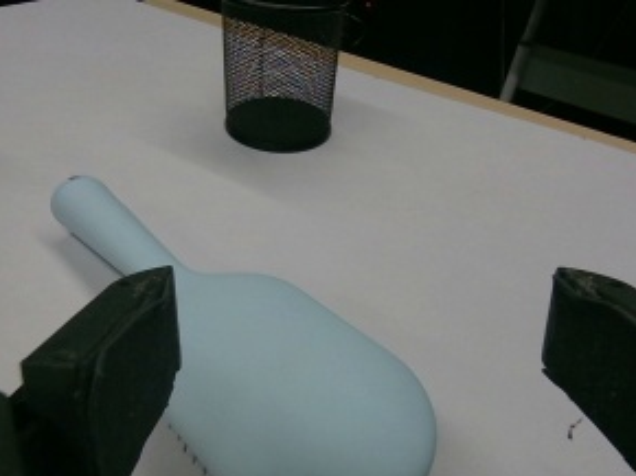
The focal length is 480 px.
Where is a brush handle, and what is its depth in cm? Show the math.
Location: (88, 209)
Edges: (97, 253), (134, 216)
Size in pixels = sqrt((134 - 97)**2 + (253 - 216)**2) = 52 px
True size ~ 2.5 cm
Depth = focal length * true size / size in pixels = 480 * 2.5 / 52 = 23.1 cm
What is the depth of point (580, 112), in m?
1.618
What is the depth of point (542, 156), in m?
0.382
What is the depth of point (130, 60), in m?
0.448
